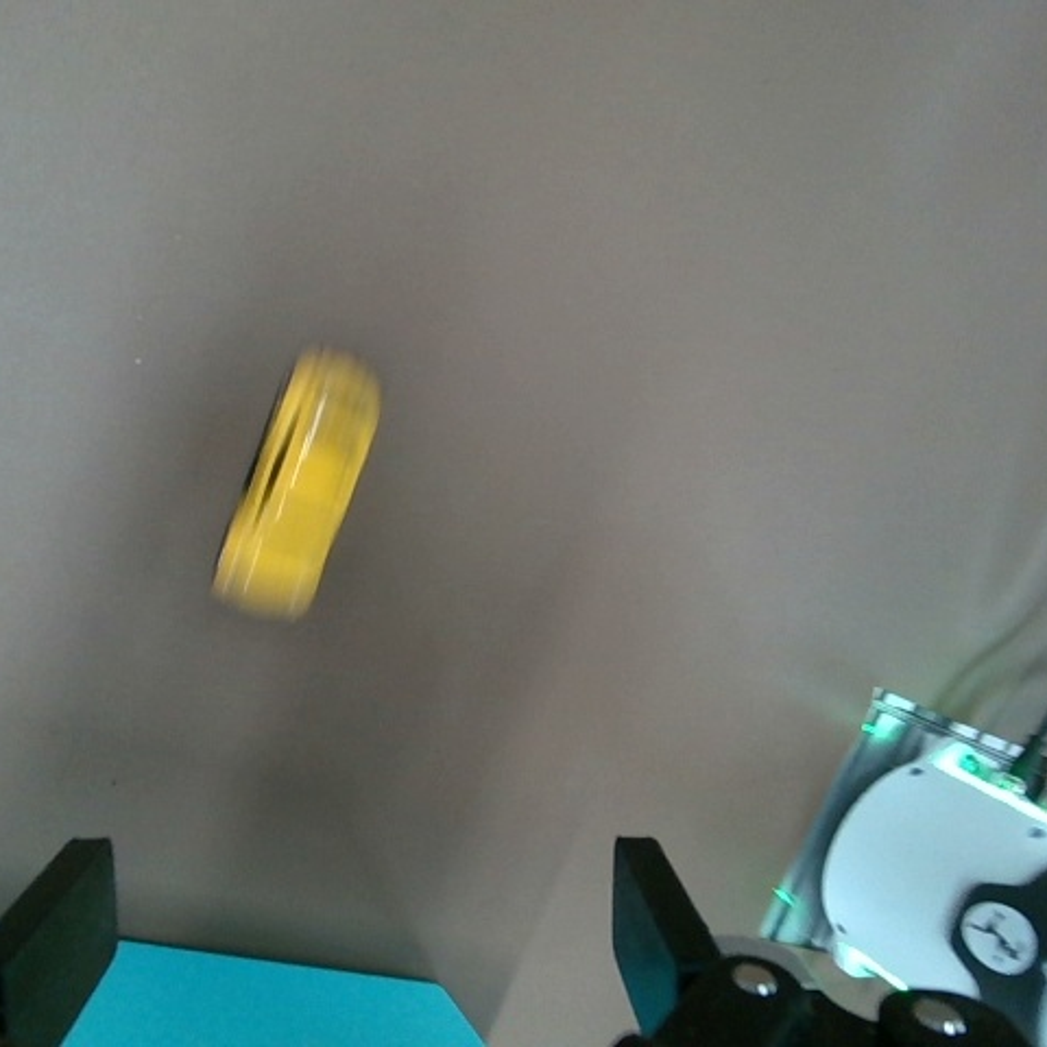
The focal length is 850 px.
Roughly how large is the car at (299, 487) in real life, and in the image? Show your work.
Physical size ≈ 13.1 cm
Endpoints: (253, 611), (349, 355)
Size in pixels = √((349 - 253)² + (611 - 355)²) = 273 px
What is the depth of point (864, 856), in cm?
56.2
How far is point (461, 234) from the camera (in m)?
0.411
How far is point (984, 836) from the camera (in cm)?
53.2
